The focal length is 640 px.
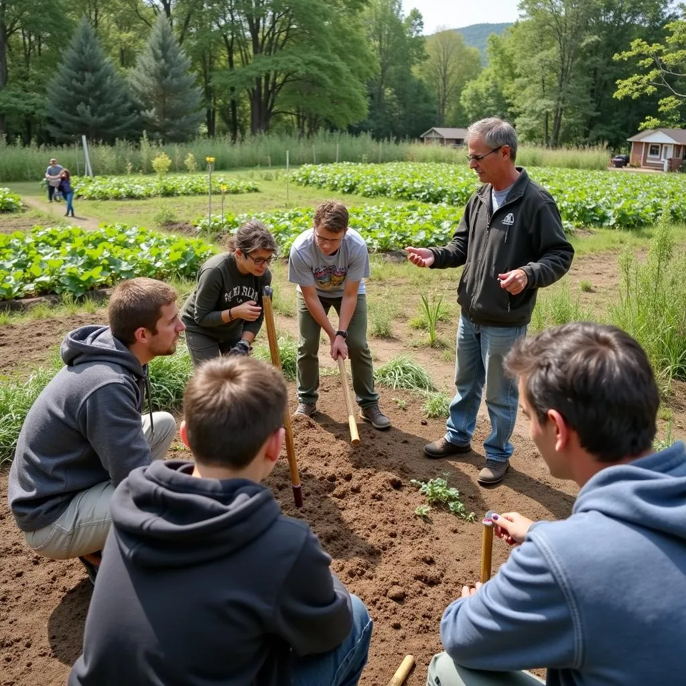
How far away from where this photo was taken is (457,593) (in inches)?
132

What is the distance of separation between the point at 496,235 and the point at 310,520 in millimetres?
2120

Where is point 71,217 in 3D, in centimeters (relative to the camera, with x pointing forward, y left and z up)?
(1548, 660, 305)

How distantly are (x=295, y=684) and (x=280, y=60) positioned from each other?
161ft

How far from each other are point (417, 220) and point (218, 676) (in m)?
10.8

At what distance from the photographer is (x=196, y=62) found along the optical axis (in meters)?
51.5

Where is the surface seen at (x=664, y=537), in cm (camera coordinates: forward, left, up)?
(145, -73, -44)

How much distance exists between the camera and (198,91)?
39.3m

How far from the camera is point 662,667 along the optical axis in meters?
1.42

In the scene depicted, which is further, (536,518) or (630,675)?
(536,518)

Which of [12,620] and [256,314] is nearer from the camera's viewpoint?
[12,620]

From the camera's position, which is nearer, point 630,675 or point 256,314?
point 630,675

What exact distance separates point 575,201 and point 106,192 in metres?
13.2

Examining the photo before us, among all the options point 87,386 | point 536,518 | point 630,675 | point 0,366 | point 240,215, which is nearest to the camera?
point 630,675

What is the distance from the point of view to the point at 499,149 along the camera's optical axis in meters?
3.88

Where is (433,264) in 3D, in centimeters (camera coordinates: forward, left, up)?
(456, -64, 56)

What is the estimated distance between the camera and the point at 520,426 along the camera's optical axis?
5160 millimetres

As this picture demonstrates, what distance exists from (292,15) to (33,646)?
172ft

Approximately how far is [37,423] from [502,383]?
276 centimetres

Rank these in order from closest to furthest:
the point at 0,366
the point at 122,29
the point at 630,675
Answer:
the point at 630,675 < the point at 0,366 < the point at 122,29

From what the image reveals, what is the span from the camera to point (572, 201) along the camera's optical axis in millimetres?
15047

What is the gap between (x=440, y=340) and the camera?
6.99 meters

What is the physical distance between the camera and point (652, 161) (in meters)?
52.5
